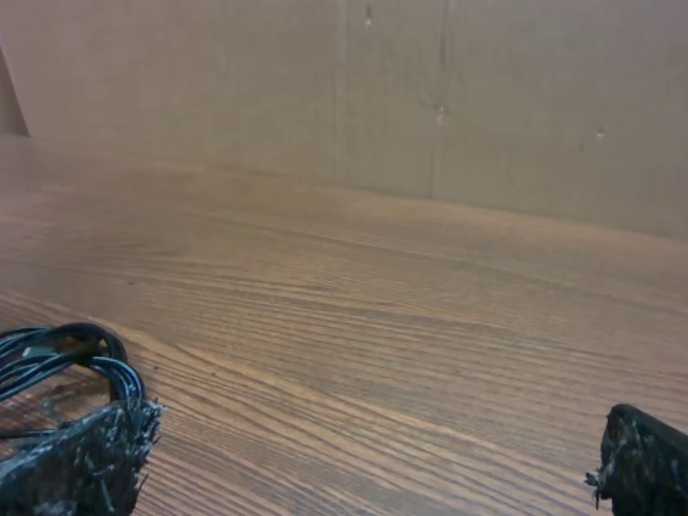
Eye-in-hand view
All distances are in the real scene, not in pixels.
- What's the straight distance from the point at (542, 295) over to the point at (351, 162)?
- 34.7 centimeters.
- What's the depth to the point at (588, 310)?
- 40.8 centimeters.
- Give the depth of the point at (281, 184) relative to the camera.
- 69.6 centimeters.
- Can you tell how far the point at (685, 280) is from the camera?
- 44.4 centimeters.
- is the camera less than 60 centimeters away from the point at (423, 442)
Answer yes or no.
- Yes.
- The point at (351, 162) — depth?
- 67.2 centimeters.
